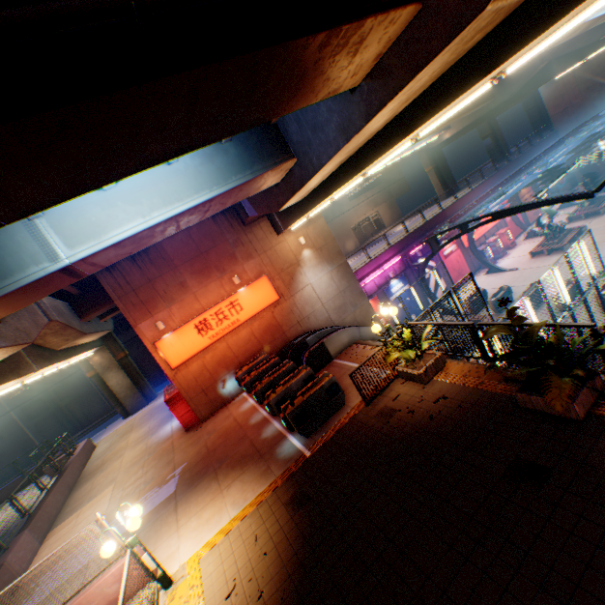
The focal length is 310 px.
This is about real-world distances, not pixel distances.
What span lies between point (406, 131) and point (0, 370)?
1435 cm

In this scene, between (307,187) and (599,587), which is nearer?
(599,587)

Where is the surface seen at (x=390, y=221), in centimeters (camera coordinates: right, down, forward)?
(1515, -1382, 5305)

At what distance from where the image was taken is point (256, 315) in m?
17.2

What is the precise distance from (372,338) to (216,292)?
839 centimetres

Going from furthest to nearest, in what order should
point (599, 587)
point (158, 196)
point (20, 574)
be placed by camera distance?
1. point (20, 574)
2. point (158, 196)
3. point (599, 587)

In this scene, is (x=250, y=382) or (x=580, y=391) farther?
(x=250, y=382)

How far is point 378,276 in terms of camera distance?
84.9ft

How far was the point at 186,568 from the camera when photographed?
7.43 meters

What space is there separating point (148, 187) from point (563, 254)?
1734cm

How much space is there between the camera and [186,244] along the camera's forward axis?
15934 millimetres

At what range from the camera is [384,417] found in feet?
27.9

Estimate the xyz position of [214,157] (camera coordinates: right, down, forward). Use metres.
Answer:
(-2.60, -4.28, 9.12)

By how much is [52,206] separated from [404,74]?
261 inches

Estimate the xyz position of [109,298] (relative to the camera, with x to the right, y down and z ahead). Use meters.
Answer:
(-10.89, -0.25, 17.47)

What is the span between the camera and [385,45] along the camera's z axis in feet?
19.7

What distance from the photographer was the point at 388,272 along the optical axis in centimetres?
2630

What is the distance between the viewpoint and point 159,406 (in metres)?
23.7

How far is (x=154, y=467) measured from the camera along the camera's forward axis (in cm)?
1391

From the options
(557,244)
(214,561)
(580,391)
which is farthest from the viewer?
(557,244)

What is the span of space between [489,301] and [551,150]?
787 inches

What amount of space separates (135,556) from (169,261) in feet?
38.9

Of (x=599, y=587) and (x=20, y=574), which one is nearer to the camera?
(x=599, y=587)
